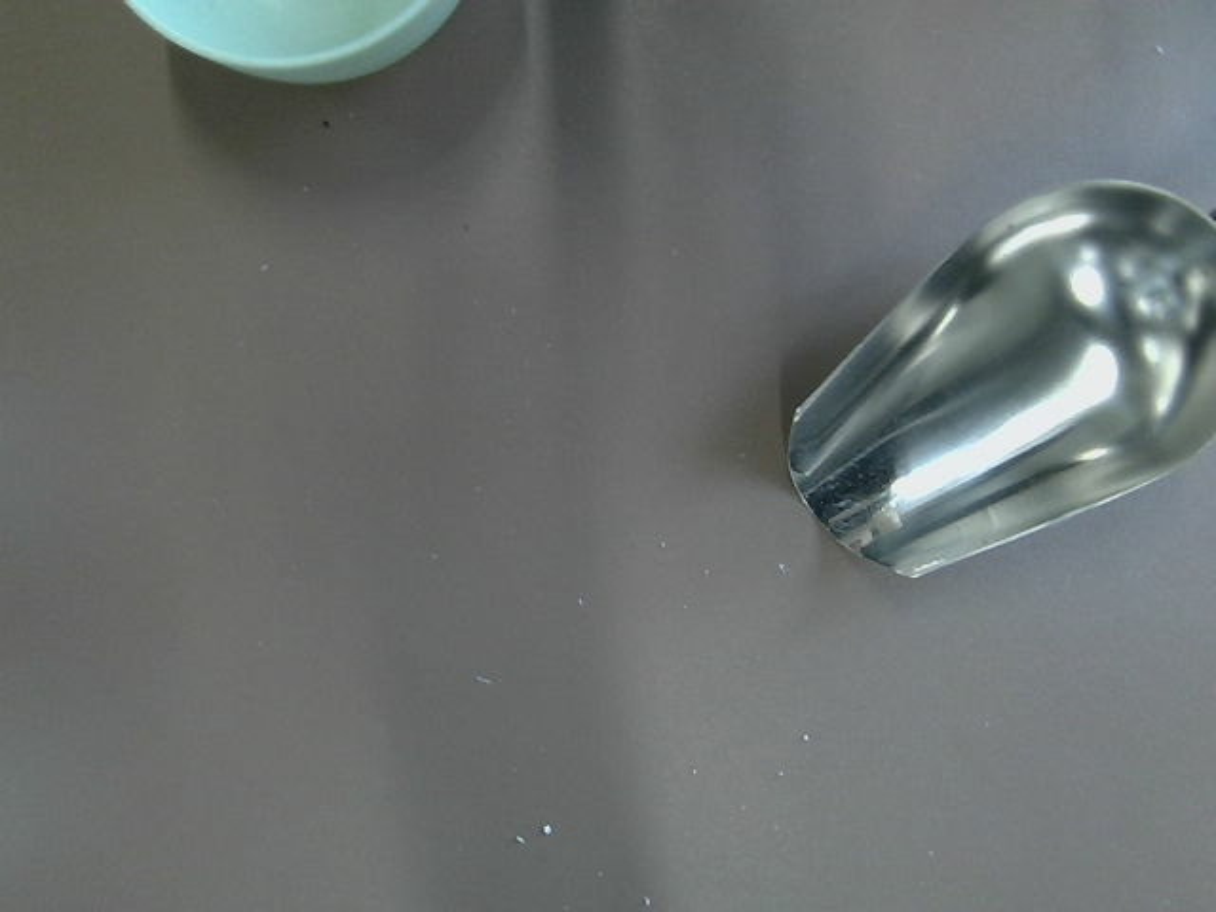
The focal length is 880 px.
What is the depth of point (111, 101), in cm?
33.3
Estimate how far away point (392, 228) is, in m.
0.327
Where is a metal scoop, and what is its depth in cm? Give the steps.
Position in the image: (1036, 384)
Endpoints: (961, 248), (1069, 513)
Apparent size = √((1069 − 961)² + (513 − 248)²) = 286 px
Real size ≈ 9.5 cm
Depth = focal length × real size ÷ apparent size = 880 × 9.5 ÷ 286 = 29.2 cm
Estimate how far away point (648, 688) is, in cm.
32.4
